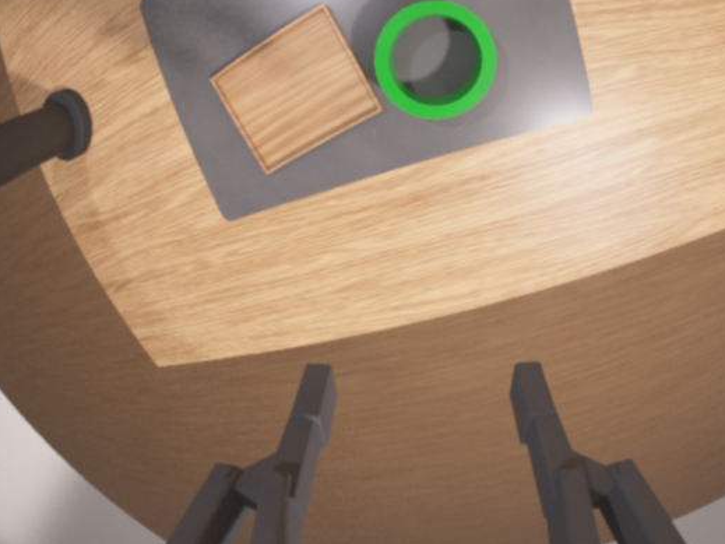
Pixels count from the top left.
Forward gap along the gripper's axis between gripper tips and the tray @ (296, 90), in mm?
That'd be 284 mm.
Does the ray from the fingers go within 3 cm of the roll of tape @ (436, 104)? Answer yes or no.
No.
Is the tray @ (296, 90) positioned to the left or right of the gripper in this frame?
Hmm, left.
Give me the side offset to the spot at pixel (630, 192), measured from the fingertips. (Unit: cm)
It's 23.2 cm to the right.
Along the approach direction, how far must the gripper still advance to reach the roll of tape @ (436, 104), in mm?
About 249 mm.
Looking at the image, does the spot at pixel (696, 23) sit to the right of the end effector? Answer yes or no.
Yes.
